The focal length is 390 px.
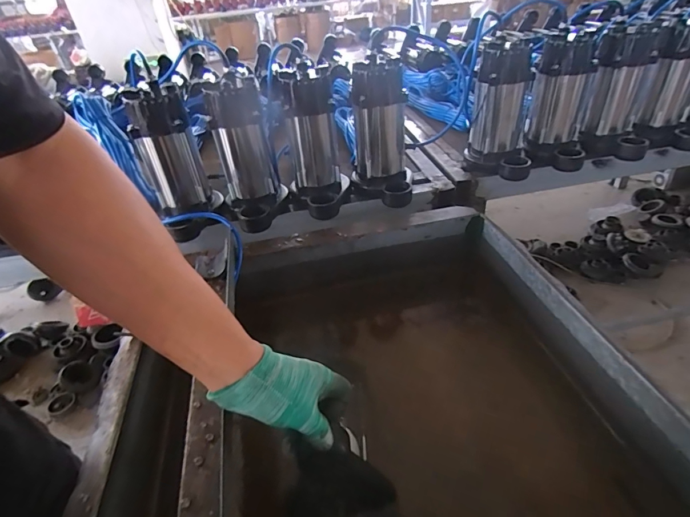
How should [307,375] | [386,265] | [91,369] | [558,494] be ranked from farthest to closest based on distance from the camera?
[91,369] → [386,265] → [558,494] → [307,375]

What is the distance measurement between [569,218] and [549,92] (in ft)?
4.664

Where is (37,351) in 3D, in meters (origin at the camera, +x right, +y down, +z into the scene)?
(-1.216, 0.367, 1.547)

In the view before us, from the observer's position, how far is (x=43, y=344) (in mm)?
1579

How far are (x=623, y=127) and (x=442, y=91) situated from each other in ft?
1.676

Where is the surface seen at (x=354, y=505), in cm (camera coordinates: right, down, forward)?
(1.1, 27.4, 43.3)

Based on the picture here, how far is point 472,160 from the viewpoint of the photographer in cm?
81.4

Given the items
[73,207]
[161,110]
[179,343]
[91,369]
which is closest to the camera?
[73,207]

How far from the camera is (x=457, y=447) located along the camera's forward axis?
1.790 ft

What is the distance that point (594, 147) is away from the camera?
795 millimetres

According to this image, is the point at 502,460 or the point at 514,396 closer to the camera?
the point at 502,460

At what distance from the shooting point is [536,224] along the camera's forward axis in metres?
2.042

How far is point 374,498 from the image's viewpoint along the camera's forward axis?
1.389 ft

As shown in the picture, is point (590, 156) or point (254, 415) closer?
point (254, 415)

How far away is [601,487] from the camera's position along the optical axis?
46.6 centimetres

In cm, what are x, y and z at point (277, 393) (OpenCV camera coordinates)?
(-6.0, 12.0, 34.8)

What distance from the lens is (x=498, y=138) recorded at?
0.794m

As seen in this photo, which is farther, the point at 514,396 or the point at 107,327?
the point at 107,327

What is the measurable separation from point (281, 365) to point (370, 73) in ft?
1.678

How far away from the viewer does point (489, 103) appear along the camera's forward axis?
29.45 inches

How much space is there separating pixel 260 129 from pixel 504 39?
1.560 feet

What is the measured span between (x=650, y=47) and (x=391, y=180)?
0.524 metres

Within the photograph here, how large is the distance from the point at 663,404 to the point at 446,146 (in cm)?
70.0
